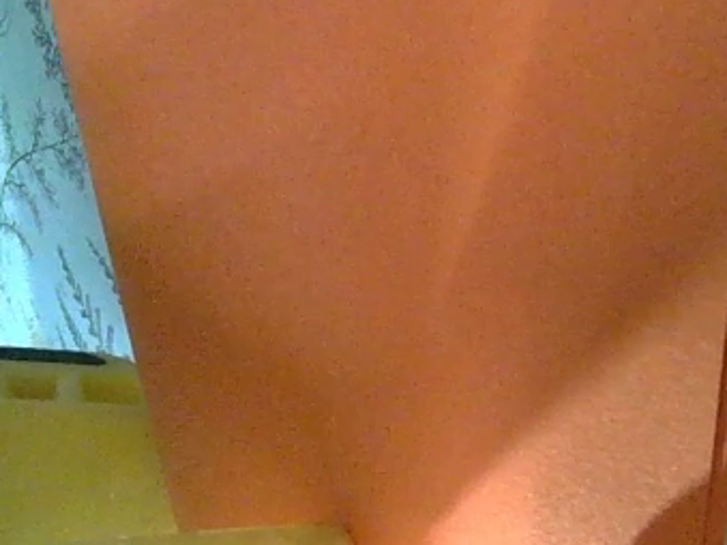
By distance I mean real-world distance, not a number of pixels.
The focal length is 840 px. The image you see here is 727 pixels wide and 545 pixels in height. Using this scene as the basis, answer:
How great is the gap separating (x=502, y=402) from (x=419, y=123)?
30 millimetres

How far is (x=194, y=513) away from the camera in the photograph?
14.5cm

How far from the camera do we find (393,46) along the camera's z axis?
0.09 m

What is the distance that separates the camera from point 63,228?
8.68 inches

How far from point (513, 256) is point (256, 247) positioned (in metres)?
0.04

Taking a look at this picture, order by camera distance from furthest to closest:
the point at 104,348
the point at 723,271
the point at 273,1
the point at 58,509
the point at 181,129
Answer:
the point at 104,348 > the point at 58,509 > the point at 181,129 > the point at 273,1 > the point at 723,271

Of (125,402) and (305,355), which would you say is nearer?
(305,355)

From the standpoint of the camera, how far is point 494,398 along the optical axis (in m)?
0.09

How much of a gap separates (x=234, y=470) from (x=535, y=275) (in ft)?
0.24

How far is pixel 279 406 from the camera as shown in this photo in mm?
122

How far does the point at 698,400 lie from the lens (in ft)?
0.22

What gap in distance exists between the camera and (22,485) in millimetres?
142

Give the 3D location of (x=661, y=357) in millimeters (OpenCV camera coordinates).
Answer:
(25, 7, 68)

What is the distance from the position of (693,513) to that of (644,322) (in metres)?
0.02

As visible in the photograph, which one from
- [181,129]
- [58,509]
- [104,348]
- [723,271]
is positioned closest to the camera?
[723,271]

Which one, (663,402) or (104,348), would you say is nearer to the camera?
(663,402)

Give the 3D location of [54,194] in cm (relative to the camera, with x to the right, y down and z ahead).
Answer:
(-7.4, -1.8, 21.9)

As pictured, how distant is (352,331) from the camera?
0.11 metres

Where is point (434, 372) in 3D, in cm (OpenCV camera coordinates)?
(0.8, 1.2, 9.6)

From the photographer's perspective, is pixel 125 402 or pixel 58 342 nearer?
pixel 125 402

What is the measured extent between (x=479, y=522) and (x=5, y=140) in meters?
0.20

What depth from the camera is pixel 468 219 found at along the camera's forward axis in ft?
0.28
